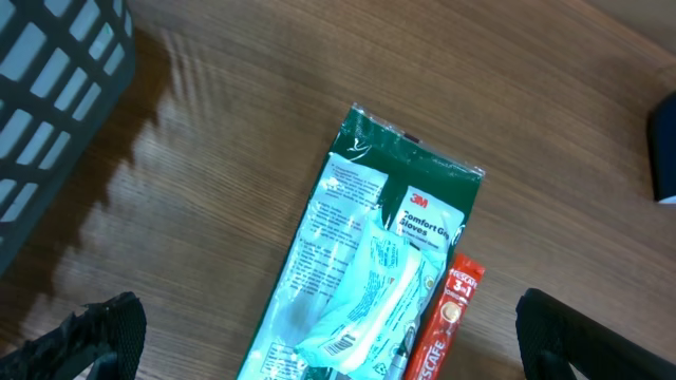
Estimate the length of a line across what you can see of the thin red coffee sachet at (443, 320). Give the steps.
Actual span ≈ 2.7 cm
Edges: (431, 315), (458, 328)
Apparent span = √((458 - 431)² + (328 - 315)²) = 30 px
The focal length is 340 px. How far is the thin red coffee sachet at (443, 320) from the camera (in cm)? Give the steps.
Distance = focal length · actual span / apparent span = 340 · 2.7 / 30 = 30.6 cm
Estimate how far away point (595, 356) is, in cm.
6.6
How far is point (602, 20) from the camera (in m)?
0.389
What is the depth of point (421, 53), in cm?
33.8
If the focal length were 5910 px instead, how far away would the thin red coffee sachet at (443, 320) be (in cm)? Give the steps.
Distance = focal length · actual span / apparent span = 5910 · 2.7 / 30 = 531.9 cm
